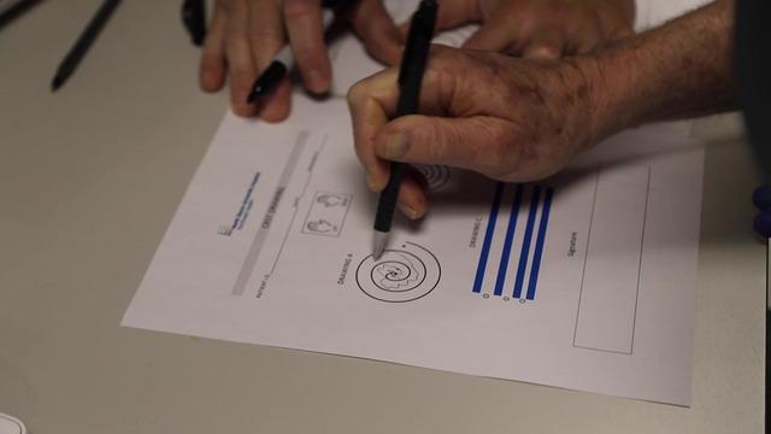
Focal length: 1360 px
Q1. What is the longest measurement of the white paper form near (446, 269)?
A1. 11.2 inches.

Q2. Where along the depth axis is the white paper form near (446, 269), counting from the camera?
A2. 28.9 inches.

